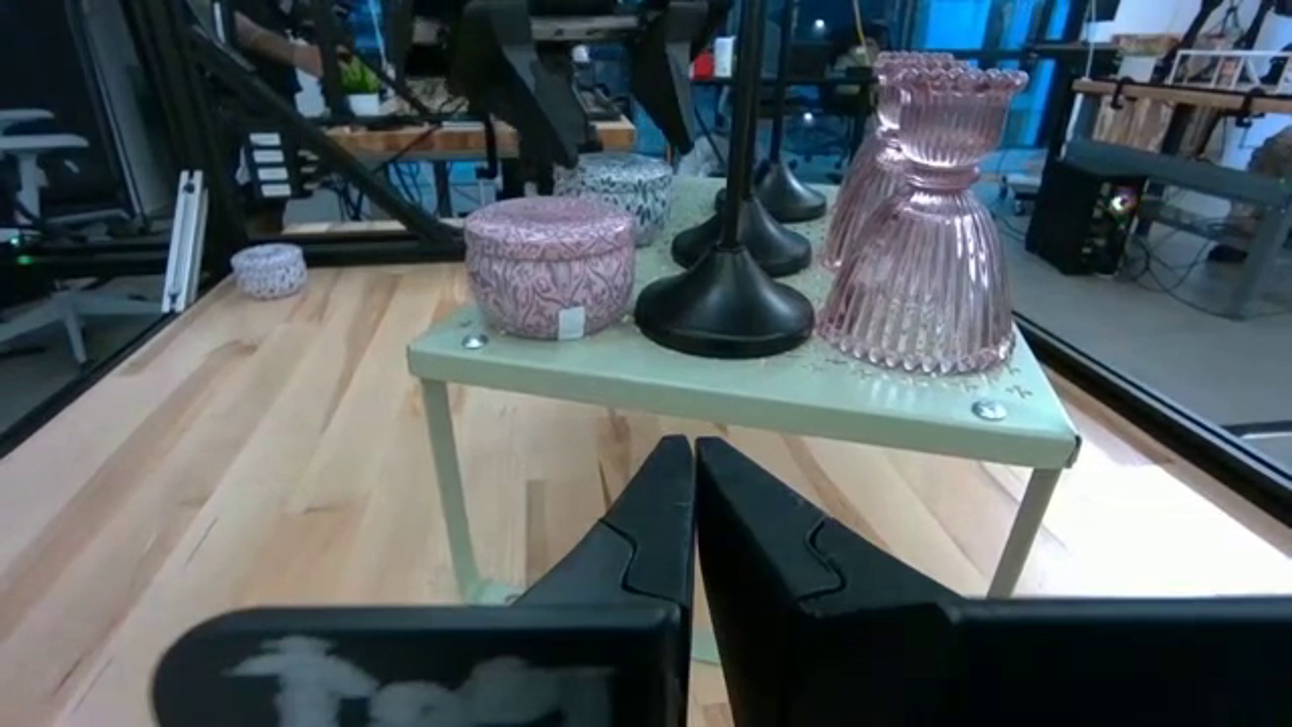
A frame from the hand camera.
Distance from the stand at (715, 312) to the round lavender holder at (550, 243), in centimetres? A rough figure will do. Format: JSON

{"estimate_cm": 6}

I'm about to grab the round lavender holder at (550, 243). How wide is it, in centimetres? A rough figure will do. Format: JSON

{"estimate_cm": 6}

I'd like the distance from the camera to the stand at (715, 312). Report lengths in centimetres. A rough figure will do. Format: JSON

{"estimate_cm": 23}

